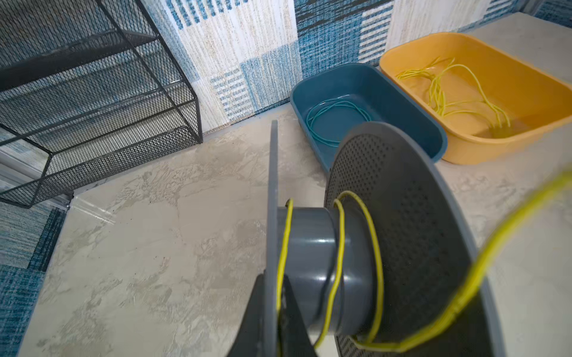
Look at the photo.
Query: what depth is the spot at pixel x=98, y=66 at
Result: 0.347 meters
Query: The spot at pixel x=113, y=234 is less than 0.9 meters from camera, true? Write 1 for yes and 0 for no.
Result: 1
